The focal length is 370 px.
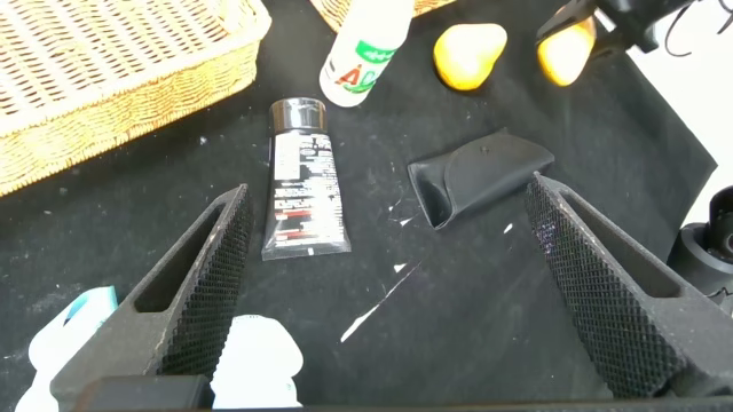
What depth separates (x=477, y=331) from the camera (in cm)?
34.2

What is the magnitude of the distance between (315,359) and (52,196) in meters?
0.220

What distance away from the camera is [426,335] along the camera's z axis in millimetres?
322

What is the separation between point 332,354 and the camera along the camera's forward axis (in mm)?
287

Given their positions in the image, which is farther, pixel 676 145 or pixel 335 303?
pixel 676 145

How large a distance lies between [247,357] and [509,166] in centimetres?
31.6

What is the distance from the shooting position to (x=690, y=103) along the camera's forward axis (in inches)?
24.77

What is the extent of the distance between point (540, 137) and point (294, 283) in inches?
14.53

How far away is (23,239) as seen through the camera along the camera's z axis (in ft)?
0.785

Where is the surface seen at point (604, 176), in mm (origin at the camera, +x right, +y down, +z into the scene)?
(333, -38, 499)

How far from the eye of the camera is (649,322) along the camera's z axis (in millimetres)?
73

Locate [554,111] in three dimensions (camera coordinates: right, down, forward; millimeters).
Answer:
(270, -129, 508)

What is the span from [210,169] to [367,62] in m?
0.160

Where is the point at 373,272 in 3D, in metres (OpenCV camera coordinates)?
(0.013, 0.060, 0.324)

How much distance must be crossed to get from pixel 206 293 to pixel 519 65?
0.543 m

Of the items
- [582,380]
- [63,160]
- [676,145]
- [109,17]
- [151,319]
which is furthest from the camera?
[676,145]

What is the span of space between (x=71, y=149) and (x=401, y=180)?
26.8 centimetres

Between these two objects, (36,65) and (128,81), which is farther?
(36,65)

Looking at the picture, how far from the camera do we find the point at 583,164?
0.492 m

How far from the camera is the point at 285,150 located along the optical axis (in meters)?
0.294

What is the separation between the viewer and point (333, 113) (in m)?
0.367

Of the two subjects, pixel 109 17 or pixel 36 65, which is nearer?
pixel 36 65

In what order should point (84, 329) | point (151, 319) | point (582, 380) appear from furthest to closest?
point (582, 380) > point (84, 329) > point (151, 319)
